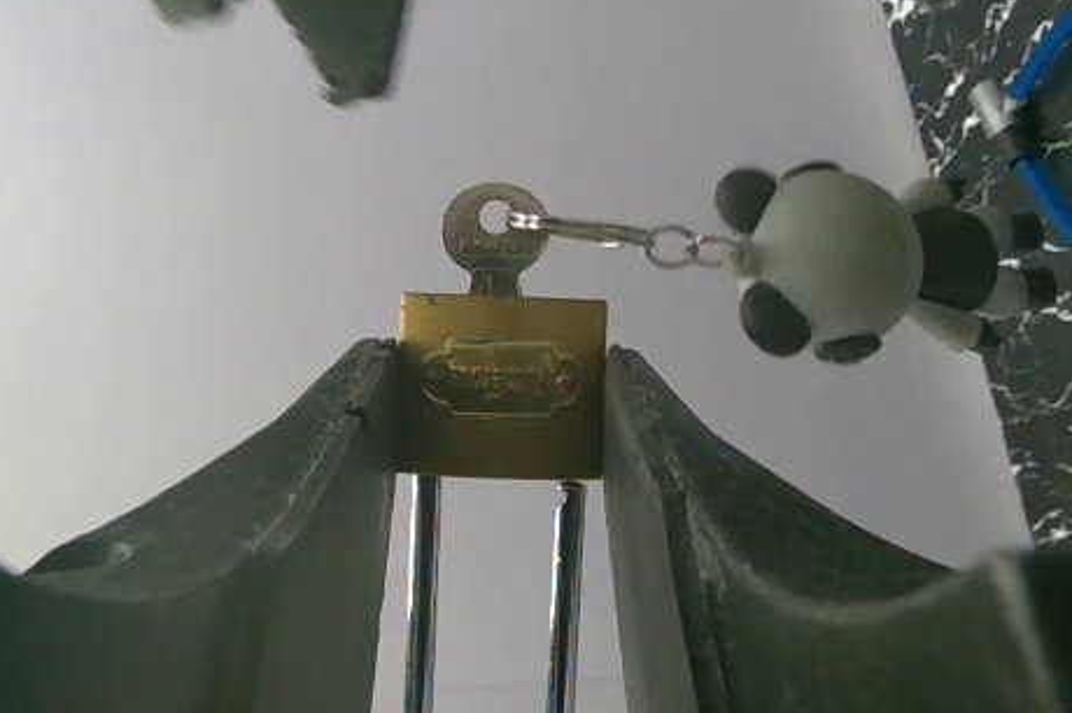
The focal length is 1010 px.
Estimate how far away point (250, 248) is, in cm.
77.9
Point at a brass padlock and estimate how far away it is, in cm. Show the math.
Location: (499, 350)
Edge pixels: (399, 328), (604, 335)
Apparent size = √((604 − 399)² + (335 − 328)²) = 205 px
Physical size ≈ 2.8 cm
Distance from the camera = focal length × physical size / apparent size = 1010 × 2.8 / 205 = 13.8 cm
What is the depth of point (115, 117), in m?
0.806
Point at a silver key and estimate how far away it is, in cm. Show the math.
Location: (492, 255)
Edge pixels: (443, 238), (548, 238)
Apparent size = 548 − 443 = 105 px
Physical size ≈ 1.5 cm
Distance from the camera = focal length × physical size / apparent size = 1010 × 1.5 / 105 = 14.4 cm
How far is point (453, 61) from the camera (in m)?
0.836
